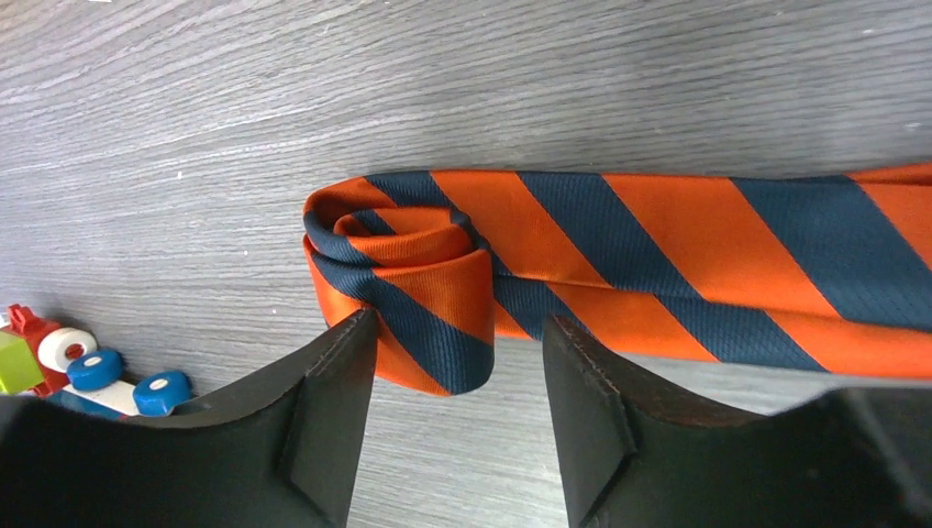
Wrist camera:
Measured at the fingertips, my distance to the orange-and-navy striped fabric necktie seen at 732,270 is 7.8 centimetres.
